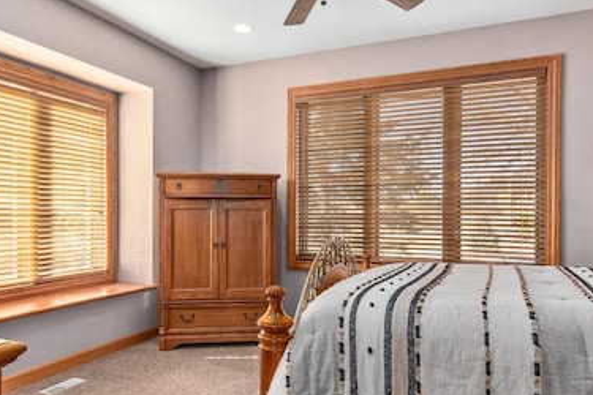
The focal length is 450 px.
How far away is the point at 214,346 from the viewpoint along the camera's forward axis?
12.0ft

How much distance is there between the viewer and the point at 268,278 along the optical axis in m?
3.70

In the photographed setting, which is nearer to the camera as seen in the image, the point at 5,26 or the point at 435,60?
the point at 5,26

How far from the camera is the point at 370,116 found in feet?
12.8

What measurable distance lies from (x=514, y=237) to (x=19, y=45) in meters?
3.69

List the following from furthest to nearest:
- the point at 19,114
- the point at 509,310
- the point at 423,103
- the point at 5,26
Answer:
the point at 423,103 → the point at 19,114 → the point at 5,26 → the point at 509,310

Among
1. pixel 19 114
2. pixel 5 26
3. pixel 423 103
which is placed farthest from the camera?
pixel 423 103

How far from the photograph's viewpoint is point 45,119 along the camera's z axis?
3329 mm

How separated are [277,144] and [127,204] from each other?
1.45m

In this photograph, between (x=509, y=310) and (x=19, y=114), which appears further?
(x=19, y=114)

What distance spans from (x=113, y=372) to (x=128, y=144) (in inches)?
74.8

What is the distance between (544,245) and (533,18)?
1.68 metres

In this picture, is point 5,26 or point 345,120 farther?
point 345,120

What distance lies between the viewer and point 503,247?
348 cm

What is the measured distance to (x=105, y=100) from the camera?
381 cm

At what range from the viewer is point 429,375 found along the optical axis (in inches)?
52.7

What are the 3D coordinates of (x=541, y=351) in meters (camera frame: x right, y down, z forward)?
(0.67, 0.42, 1.25)

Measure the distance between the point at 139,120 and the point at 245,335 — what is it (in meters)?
2.04

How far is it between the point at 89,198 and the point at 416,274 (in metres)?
2.81

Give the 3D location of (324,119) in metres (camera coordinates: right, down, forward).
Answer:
(0.25, -0.70, 4.06)

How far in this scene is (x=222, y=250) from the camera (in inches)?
143

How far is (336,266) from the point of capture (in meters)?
2.23

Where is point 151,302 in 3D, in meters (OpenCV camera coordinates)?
(-1.28, 0.93, 3.90)
